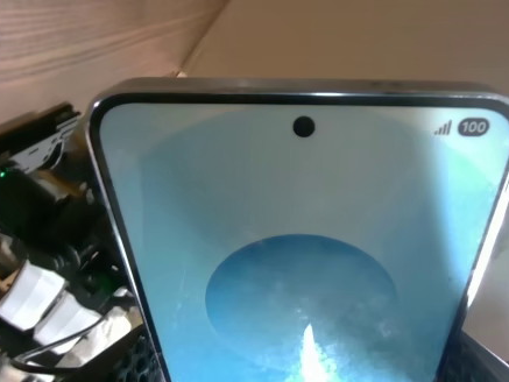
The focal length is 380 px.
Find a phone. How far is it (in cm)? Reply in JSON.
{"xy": [305, 196], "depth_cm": 6.7}
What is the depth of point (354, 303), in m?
0.079
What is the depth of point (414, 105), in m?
0.058
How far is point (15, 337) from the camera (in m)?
0.427
